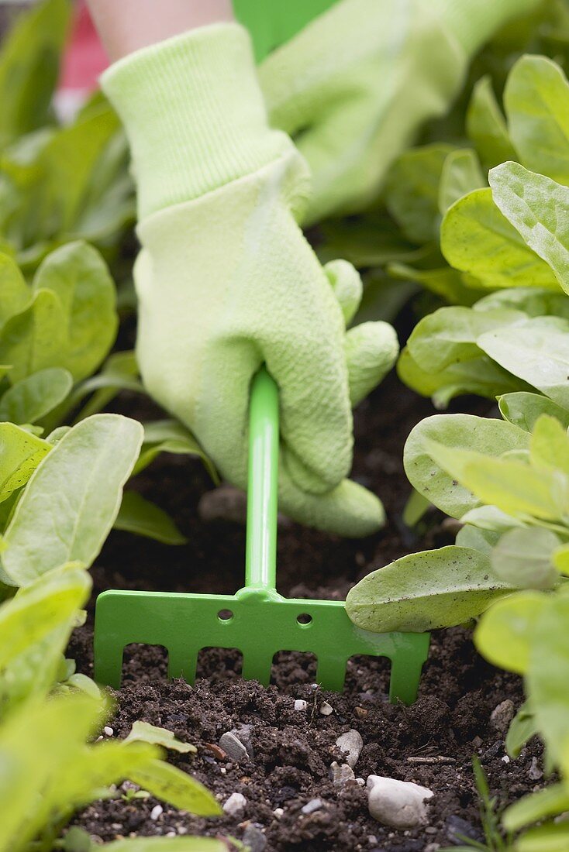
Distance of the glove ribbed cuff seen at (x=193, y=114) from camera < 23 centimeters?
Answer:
No.
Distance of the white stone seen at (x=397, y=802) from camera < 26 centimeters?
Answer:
No.
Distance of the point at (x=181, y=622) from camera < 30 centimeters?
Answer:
No.
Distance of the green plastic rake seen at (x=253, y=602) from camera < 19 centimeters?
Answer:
No.
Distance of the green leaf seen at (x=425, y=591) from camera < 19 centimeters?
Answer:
No.
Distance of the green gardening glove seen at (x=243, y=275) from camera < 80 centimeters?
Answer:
Yes.
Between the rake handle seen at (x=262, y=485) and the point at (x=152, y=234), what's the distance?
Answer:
11.9 centimeters.
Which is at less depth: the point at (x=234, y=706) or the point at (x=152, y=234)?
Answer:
The point at (x=234, y=706).
